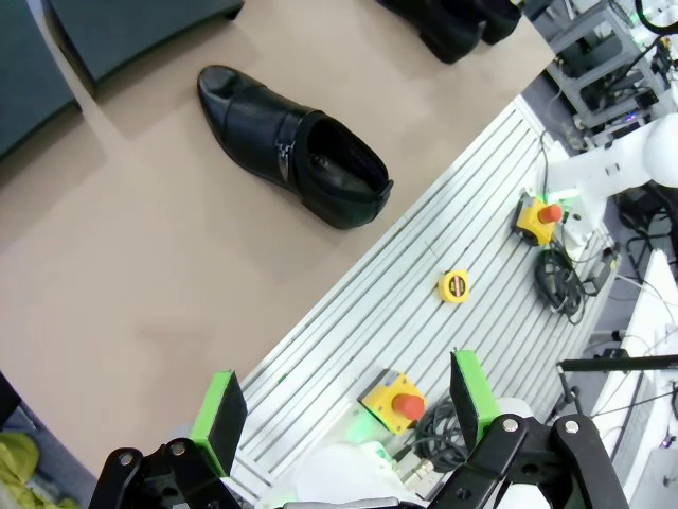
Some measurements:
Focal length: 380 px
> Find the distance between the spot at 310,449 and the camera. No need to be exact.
About 0.56m
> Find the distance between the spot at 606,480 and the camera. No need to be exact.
About 0.06m
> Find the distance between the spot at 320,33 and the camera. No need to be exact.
About 0.51m
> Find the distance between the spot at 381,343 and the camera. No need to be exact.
About 0.63m
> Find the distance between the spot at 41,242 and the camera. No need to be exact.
About 0.34m
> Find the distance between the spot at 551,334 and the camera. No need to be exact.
About 0.78m
